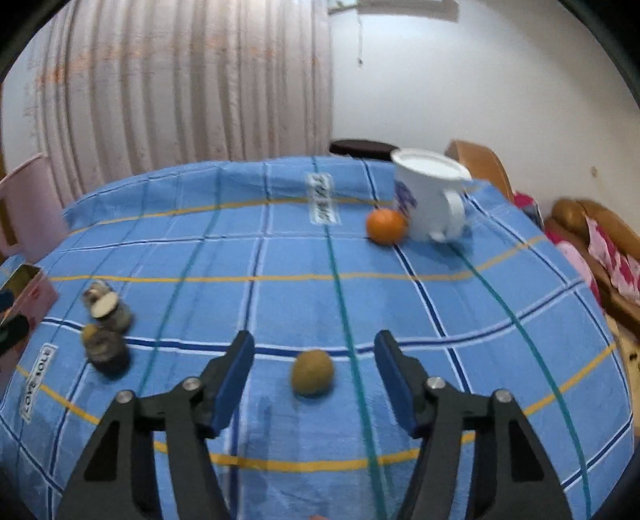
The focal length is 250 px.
Pick the farther one: point x=300, y=78 or point x=302, y=232. Format: JSON

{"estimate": "point x=300, y=78"}

Is point x=311, y=363 or point x=315, y=312 the nearer one? Format: JSON

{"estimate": "point x=311, y=363"}

I'd like the distance from the camera to point x=362, y=369. (in millimeters) A rough figure will do. Format: JSON

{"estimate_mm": 154}

In this picture, how far from the camera is point x=469, y=374? (in millimeters) A rough figure will do. Format: JSON

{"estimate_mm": 141}

distance camera point x=329, y=105
(in millimeters) A rough figure will do. Format: JSON

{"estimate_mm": 2016}

